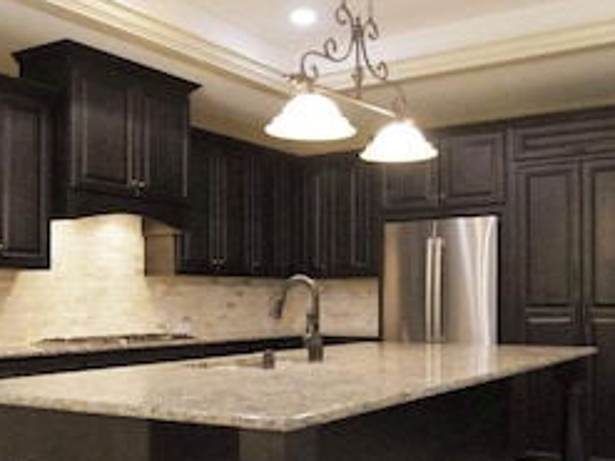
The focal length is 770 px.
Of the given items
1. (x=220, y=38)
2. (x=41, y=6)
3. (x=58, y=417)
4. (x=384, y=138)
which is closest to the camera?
(x=58, y=417)

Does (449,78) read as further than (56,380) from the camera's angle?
Yes

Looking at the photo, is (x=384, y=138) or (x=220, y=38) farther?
(x=220, y=38)

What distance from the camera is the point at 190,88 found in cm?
533

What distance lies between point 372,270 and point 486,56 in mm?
1996

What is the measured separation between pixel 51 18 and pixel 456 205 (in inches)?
112

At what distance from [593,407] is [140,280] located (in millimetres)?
3243

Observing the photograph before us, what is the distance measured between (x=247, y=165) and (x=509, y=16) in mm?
2330

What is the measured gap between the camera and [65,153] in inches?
181

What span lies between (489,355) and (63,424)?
185 cm

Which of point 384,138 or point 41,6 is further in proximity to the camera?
point 41,6

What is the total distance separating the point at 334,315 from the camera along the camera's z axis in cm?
668

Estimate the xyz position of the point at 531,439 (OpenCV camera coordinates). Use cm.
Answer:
(153, 143, 504)

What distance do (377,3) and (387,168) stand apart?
1510 mm

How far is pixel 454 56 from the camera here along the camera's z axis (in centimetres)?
494

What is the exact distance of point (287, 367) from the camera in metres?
2.84

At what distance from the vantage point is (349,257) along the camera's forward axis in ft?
20.5

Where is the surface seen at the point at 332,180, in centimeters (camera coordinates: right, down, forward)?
(22, -39, 636)

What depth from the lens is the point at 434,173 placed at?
566 centimetres

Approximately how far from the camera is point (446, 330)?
17.7 ft

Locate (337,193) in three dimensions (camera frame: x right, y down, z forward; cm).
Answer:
(26, -29, 633)

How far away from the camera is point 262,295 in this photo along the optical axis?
6.63m

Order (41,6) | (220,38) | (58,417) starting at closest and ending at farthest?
(58,417), (41,6), (220,38)
